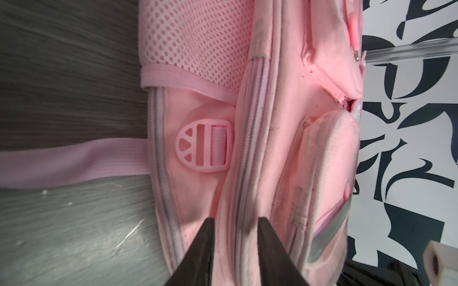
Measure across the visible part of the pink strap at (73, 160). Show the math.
Physical size ~ 2.0 cm
Opposite edges: (71, 145), (76, 182)
Size in pixels = sqrt((76 - 71)**2 + (182 - 145)**2) = 37 px
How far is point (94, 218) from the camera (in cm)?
10.2
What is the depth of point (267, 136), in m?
0.087
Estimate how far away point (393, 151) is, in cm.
54.7
